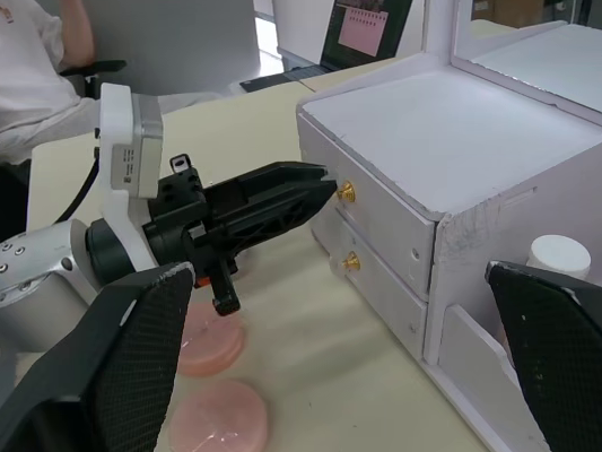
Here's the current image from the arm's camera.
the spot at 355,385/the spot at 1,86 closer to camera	The spot at 355,385
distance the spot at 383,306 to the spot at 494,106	143 mm
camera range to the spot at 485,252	218 mm
